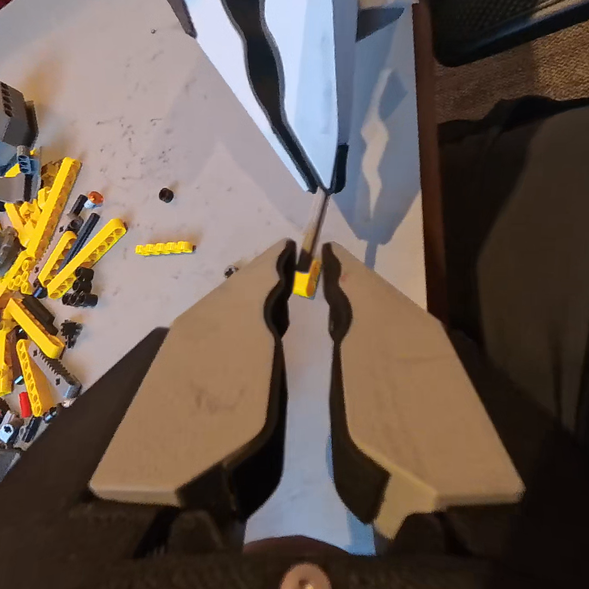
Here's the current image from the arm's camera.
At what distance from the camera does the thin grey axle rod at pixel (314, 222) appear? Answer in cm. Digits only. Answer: 14.3
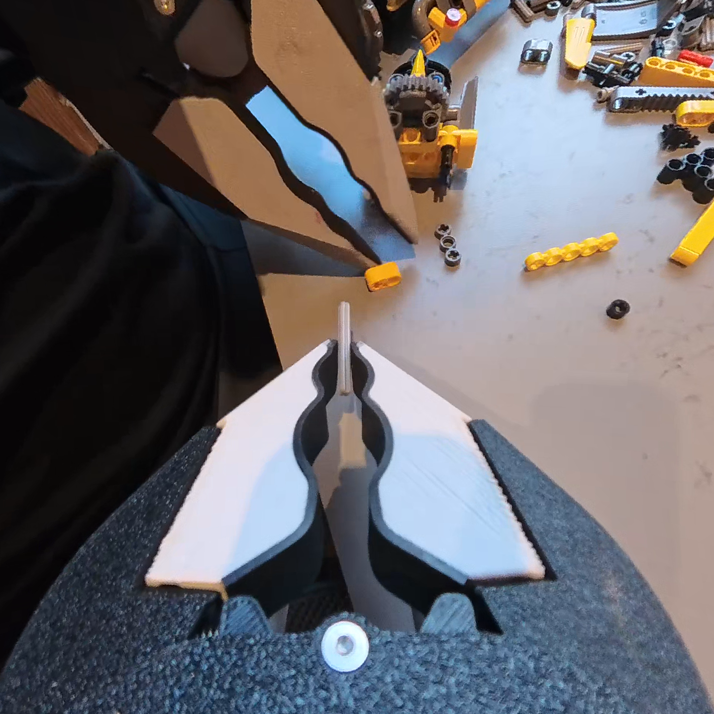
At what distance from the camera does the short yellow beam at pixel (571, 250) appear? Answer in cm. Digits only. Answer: 18.1
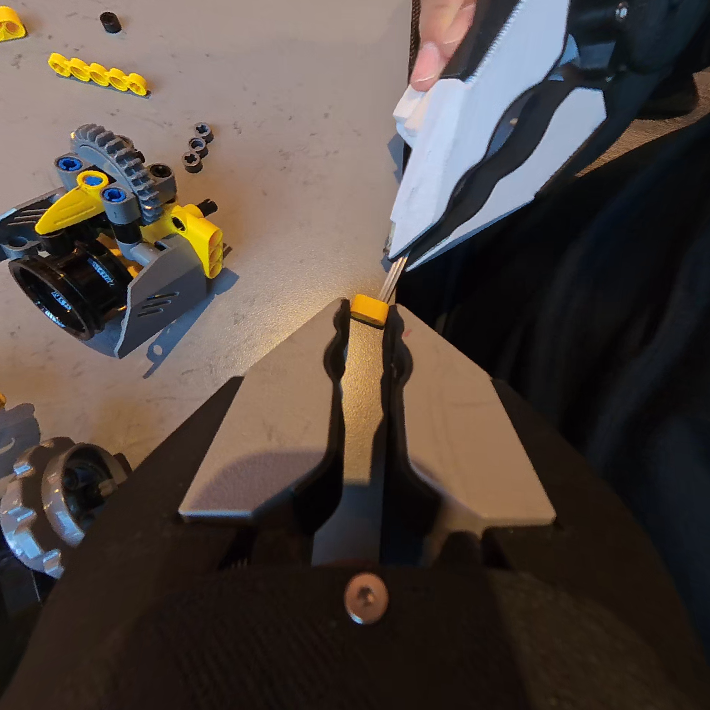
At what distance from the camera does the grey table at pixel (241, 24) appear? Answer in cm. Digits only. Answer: 18.0
